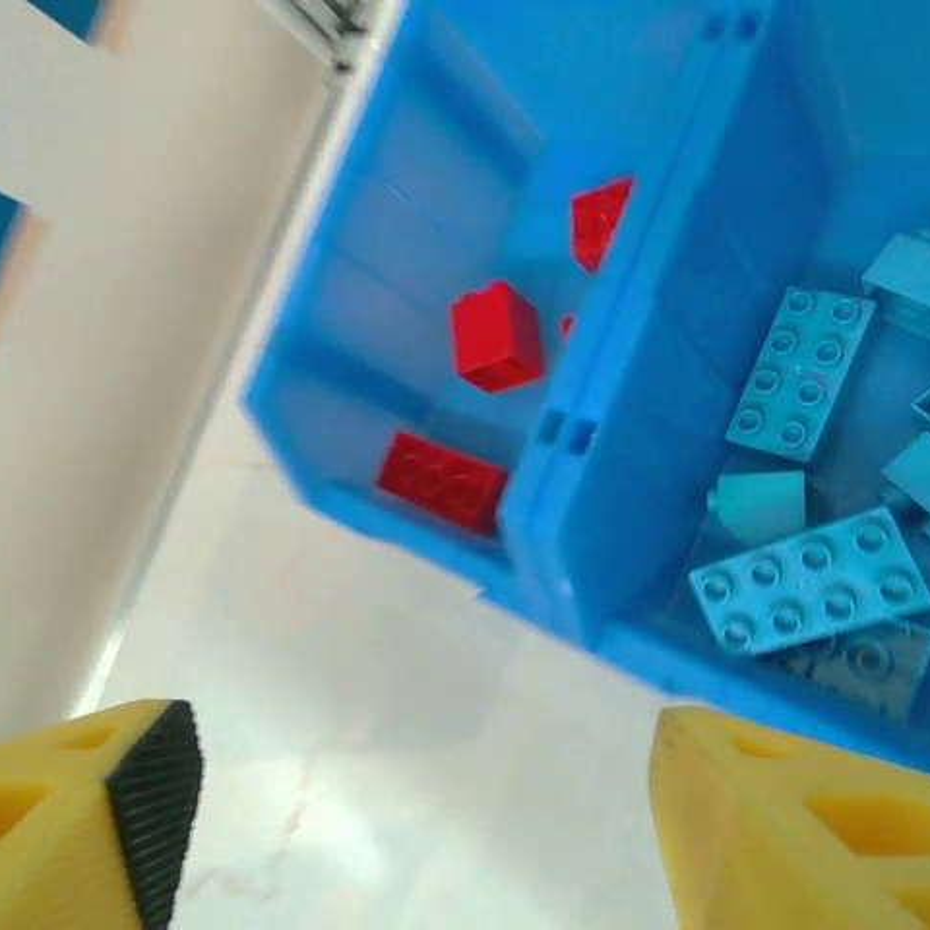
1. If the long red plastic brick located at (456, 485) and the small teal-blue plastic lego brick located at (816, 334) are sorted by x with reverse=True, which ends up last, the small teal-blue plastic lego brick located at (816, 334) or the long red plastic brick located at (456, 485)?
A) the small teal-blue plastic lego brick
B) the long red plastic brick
B) the long red plastic brick
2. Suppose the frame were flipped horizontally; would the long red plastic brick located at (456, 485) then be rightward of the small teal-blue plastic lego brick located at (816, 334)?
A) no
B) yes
B) yes
